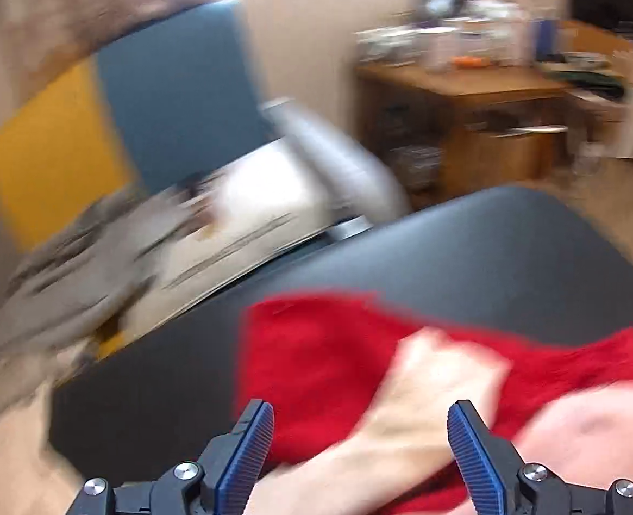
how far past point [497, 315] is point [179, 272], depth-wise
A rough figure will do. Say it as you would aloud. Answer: three hundred seven millimetres
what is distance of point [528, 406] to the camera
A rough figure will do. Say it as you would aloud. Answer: two hundred twenty-eight millimetres
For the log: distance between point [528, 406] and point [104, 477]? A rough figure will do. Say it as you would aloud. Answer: four hundred seventy-three millimetres
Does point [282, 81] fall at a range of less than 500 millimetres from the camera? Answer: no
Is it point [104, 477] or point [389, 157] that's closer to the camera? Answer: point [104, 477]
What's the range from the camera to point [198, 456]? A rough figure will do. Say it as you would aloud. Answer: two hundred eighty-three millimetres
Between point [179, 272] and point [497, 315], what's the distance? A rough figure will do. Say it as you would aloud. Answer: five hundred sixty-one millimetres
